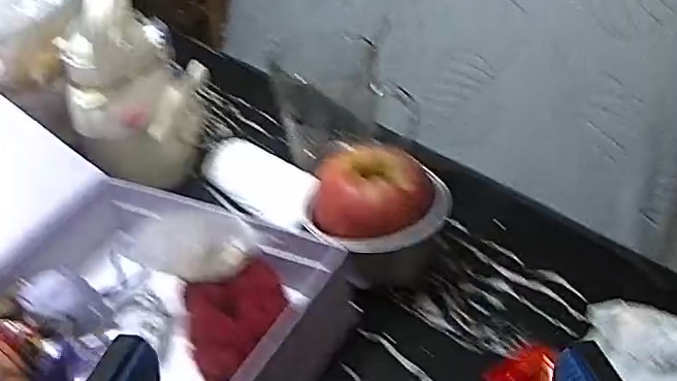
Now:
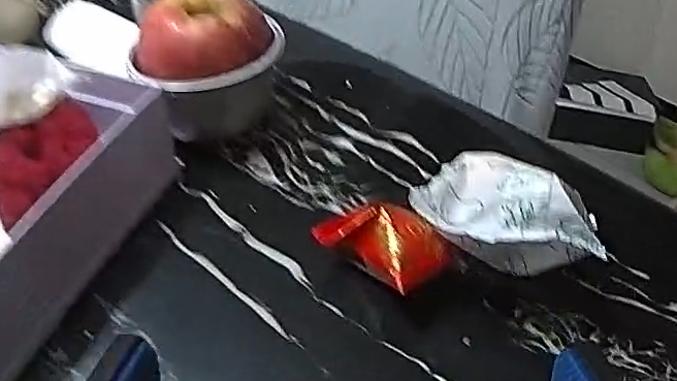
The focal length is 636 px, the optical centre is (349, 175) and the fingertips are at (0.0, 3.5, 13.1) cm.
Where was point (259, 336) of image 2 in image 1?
out of view
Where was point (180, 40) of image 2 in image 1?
[357, 203]
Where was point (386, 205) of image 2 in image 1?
[546, 351]
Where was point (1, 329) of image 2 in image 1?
out of view
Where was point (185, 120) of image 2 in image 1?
[361, 272]
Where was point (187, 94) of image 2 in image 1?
[367, 255]
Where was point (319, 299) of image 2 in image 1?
out of view
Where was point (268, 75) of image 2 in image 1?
[436, 231]
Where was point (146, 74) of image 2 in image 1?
[325, 232]
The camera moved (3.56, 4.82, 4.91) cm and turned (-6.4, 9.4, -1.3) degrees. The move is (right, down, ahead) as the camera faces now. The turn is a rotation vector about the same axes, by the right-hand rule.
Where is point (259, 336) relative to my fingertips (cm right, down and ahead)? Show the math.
In image 1: out of view, so can't triangulate
Estimated depth ≈ 28.4 cm
Right of the camera ≈ -4.1 cm
Down from the camera ≈ 7.4 cm
Offset = (right, down, depth) - fingertips = (-4.1, 7.4, 28.4) - (0.0, 3.5, 13.1) = (-4.1, 3.9, 15.3) cm
If I closed now, would that point be between the fingertips? no
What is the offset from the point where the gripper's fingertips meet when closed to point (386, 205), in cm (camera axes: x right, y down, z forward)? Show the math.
In image 1: (546, 351)
Lens distortion: too large to triangulate
Estimated depth ≈ 30.4 cm
Right of the camera = (x - centre x) × depth / focal length = (386 - 349) × 30.4 / 636 = 1.8 cm
Down from the camera = (y - centre y) × depth / focal length = (205 - 175) × 30.4 / 636 = 1.4 cm
Offset = (right, down, depth) - fingertips = (1.8, 1.4, 30.4) - (0.0, 3.5, 13.1) = (1.8, -2.1, 17.3) cm
If I closed now, would that point be between the fingertips? no
